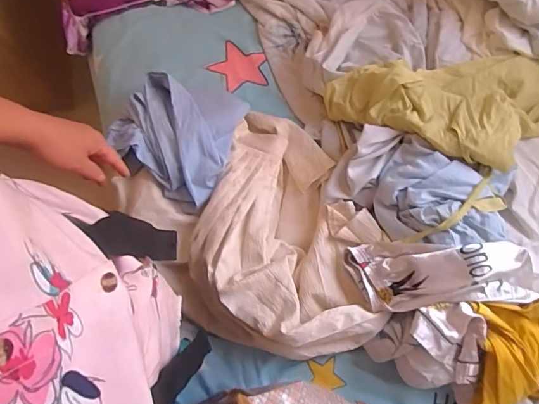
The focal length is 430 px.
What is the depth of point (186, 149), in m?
0.776
